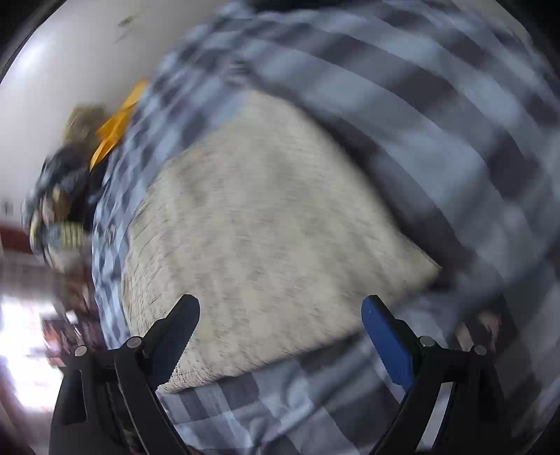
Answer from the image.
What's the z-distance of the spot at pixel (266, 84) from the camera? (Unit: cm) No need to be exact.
Roughly 25 cm.
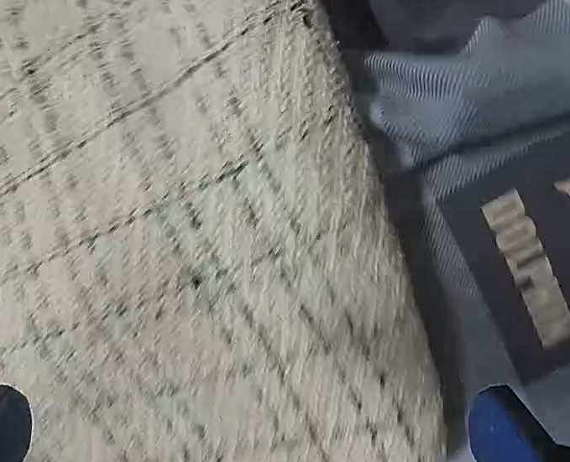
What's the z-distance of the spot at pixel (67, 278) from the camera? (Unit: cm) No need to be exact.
Roughly 16 cm.
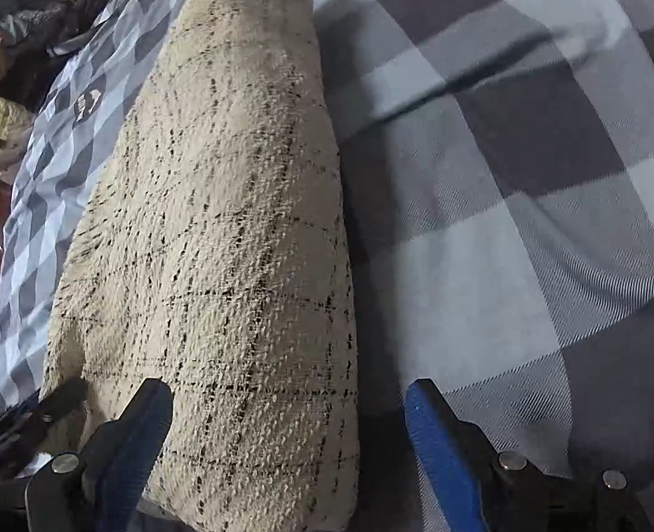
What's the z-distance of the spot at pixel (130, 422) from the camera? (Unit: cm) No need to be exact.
Roughly 8 cm.
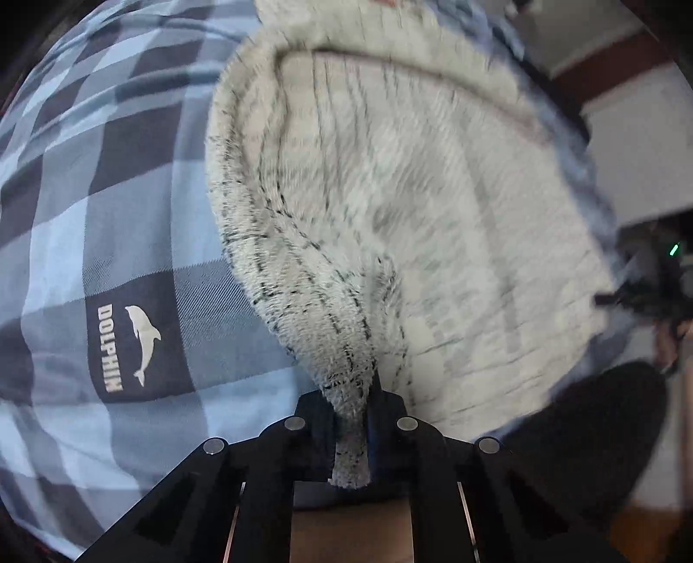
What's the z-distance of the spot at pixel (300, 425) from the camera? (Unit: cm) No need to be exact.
Roughly 8 cm.
